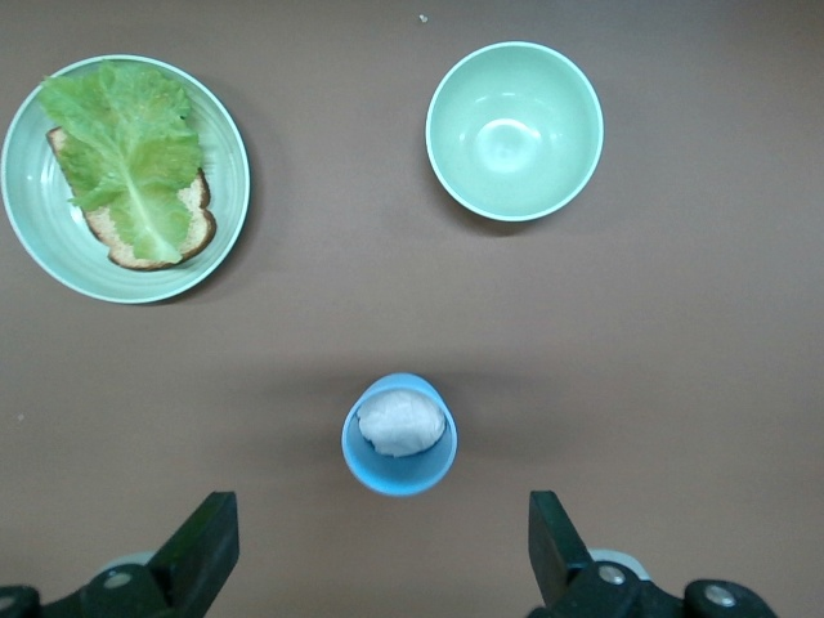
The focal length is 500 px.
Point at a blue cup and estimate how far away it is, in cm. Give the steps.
Position in the image: (399, 477)
Edges: (360, 398), (441, 479)
Apparent size = √((441 - 360)² + (479 - 398)²) = 115 px
Real size ≈ 9.0 cm
Depth = focal length × real size / apparent size = 500 × 9.0 / 115 = 39.1 cm
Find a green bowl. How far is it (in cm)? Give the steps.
Position in the image: (513, 119)
Edges: (515, 41), (515, 220)
Apparent size = 220 - 41 = 179 px
Real size ≈ 13.4 cm
Depth = focal length × real size / apparent size = 500 × 13.4 / 179 = 37.4 cm
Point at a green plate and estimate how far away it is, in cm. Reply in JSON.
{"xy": [49, 225], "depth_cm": 41.2}
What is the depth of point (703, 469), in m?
0.45
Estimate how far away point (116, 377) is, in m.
0.44
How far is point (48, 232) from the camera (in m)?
0.41
